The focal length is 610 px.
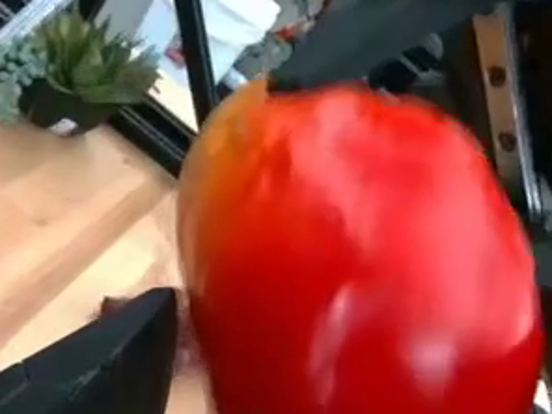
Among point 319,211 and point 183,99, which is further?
point 183,99

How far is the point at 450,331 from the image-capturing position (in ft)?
0.23

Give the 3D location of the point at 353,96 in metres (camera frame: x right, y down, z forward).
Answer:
(0.013, -0.019, 0.104)

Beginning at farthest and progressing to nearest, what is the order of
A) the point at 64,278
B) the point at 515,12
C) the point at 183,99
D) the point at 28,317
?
the point at 183,99, the point at 64,278, the point at 28,317, the point at 515,12

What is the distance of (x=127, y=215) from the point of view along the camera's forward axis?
54.7 centimetres

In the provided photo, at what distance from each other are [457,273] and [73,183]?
502 millimetres

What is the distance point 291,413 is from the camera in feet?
0.24

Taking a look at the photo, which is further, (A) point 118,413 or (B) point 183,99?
(B) point 183,99

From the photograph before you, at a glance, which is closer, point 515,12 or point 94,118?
point 515,12

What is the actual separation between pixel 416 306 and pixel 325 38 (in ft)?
0.25

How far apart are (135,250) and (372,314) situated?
0.47 meters

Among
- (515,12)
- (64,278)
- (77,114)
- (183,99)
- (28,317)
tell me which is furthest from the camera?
(183,99)

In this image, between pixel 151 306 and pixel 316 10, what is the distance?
2873 millimetres

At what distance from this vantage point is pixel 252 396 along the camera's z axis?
0.254 ft

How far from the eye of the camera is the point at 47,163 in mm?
532

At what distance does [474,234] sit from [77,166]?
1.700 ft

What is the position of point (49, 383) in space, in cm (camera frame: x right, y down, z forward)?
(-2.6, 2.0, 6.9)

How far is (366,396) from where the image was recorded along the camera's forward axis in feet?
0.23

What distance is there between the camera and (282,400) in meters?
0.07

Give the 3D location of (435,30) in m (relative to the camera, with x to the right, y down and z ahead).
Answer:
(0.035, -0.039, 0.131)

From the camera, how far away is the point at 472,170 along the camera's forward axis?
0.09m

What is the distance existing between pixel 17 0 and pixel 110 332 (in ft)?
2.17

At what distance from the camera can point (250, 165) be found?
9.2 cm
